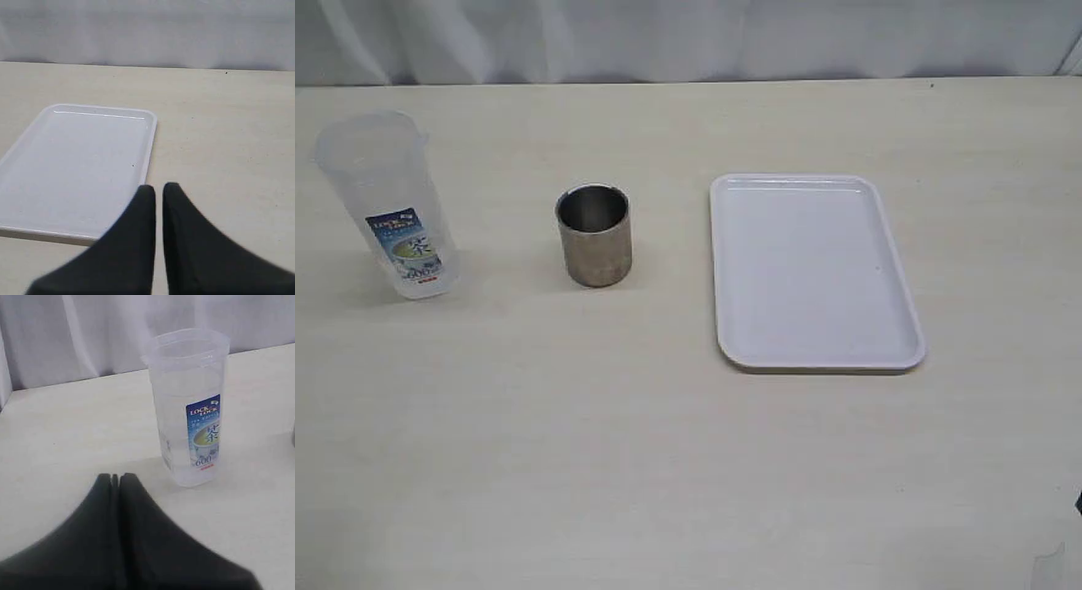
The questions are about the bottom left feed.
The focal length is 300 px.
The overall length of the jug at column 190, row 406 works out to 17.6 cm.
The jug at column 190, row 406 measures 6.8 cm across.
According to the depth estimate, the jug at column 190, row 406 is 29.7 cm from the camera.
